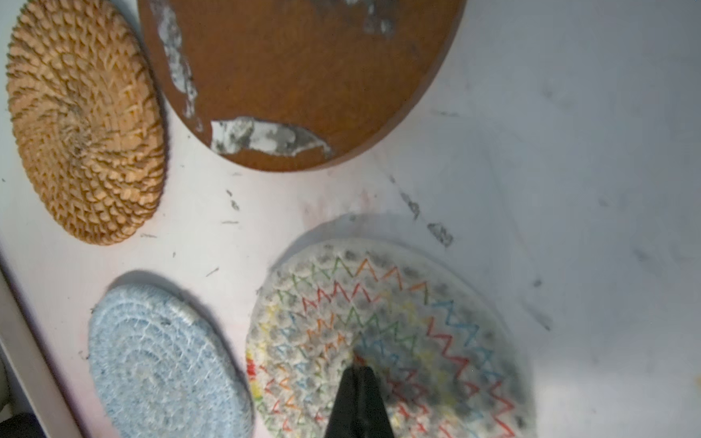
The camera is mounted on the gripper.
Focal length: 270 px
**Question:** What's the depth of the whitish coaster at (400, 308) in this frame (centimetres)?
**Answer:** 8.7 centimetres

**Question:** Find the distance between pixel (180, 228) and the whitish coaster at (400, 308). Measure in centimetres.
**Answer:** 10.4 centimetres

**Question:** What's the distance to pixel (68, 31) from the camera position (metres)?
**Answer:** 0.120 metres

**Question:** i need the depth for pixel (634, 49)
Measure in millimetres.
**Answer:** 65 millimetres

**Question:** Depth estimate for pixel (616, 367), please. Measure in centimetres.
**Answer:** 7.4 centimetres

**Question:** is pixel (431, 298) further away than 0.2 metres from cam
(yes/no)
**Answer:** no

